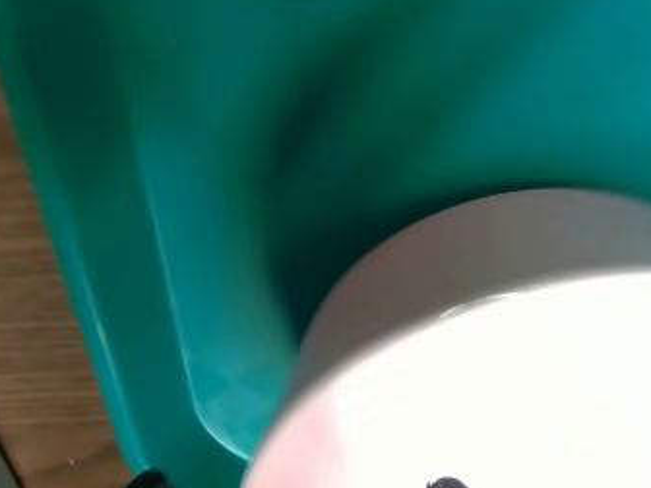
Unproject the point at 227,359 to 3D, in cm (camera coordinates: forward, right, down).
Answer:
(15.3, -2.4, 2.8)

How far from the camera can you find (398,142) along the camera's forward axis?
0.124 meters

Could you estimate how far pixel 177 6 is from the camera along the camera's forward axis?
110mm

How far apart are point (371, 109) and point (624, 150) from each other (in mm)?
51

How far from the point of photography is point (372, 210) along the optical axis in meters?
0.132

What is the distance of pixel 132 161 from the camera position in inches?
4.90

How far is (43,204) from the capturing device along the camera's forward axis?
0.116 metres

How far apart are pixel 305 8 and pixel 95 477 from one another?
5.81 inches

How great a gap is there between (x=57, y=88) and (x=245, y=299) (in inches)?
2.36

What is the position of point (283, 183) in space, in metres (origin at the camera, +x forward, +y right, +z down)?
(0.128, -0.009, -0.012)

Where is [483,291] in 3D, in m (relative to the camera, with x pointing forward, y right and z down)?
(0.087, 0.022, 0.007)

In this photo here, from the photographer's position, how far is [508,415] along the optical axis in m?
0.139

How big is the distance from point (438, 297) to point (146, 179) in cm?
6.7

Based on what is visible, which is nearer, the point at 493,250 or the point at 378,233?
the point at 493,250

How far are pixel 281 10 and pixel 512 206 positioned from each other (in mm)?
55

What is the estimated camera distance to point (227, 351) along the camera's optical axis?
15.2 centimetres

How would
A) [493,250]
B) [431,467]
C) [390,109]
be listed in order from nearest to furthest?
[493,250]
[390,109]
[431,467]

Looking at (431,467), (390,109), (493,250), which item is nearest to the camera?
(493,250)

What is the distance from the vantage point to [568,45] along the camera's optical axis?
115mm

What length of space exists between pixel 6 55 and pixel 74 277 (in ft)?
0.142

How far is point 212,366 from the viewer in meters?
0.155

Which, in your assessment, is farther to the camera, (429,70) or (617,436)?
(617,436)

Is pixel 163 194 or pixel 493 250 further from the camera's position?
pixel 163 194
